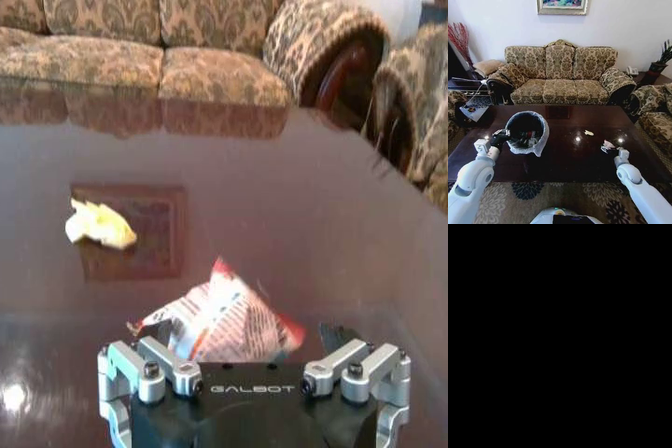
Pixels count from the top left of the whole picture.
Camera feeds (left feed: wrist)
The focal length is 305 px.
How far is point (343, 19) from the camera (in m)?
1.086
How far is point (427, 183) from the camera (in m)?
0.949
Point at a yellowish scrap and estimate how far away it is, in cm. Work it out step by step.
Pixel: (100, 226)
Edges: (67, 219), (135, 232)
Size in pixels = √((135 - 67)² + (232 - 219)²) = 69 px
Physical size ≈ 8.1 cm
Depth = focal length · physical size / size in pixels = 305 · 8.1 / 69 = 35.8 cm
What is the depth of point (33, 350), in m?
0.245
